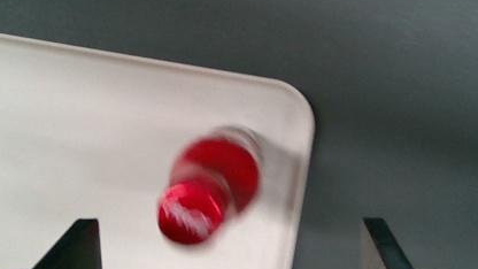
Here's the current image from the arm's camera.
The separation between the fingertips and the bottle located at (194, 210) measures 1.4in.
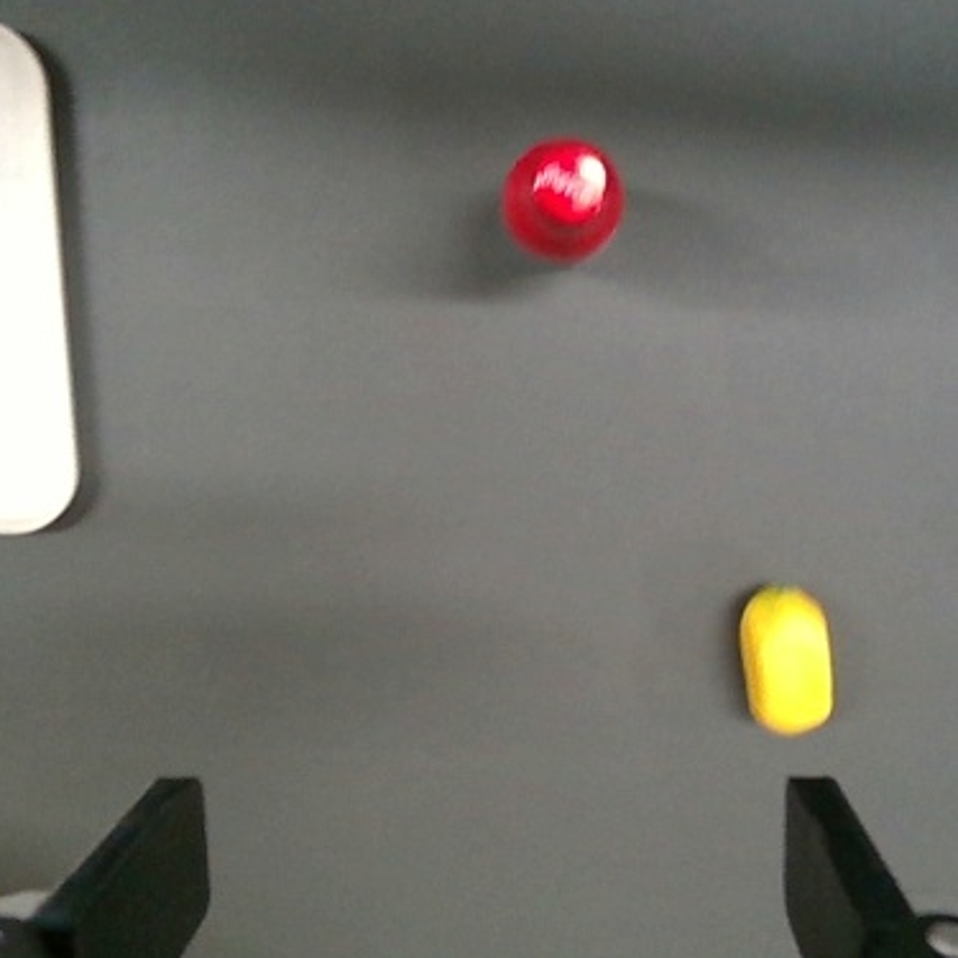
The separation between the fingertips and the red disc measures 9.9in.
